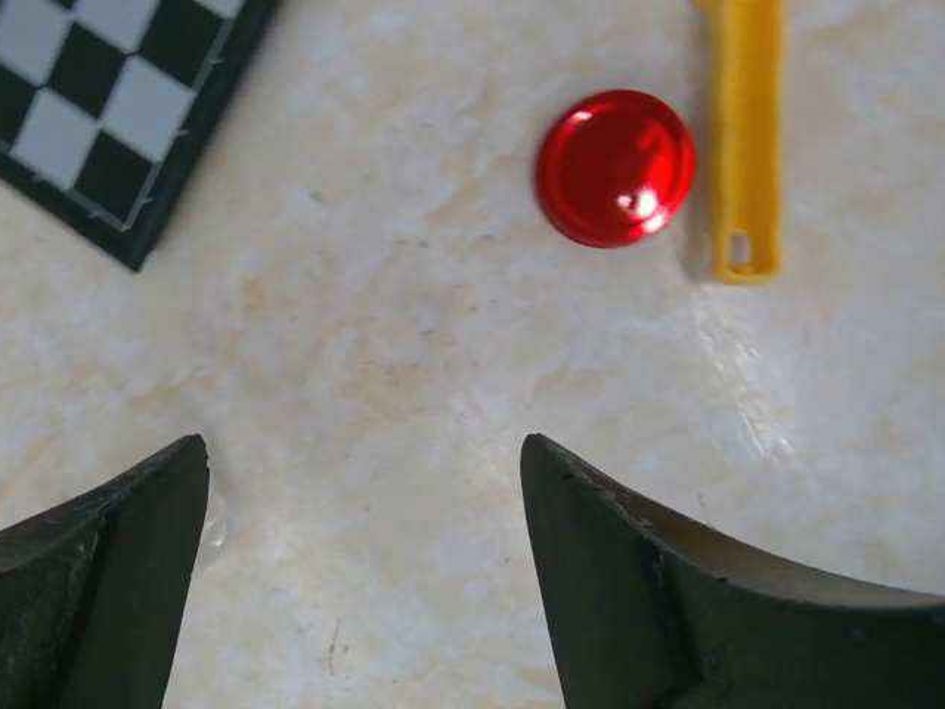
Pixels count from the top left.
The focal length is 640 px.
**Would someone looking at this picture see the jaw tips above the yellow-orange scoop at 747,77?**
No.

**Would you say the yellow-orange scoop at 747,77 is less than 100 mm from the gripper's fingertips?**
No.

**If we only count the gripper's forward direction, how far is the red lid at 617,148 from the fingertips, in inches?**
Approximately 6.0 in.

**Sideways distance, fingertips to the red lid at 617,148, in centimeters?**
10.1 cm to the right, more or less.

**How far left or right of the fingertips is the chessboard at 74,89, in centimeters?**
Maybe 14.1 cm to the left.

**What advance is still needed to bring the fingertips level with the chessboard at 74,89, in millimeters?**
212 mm in the pointing direction.

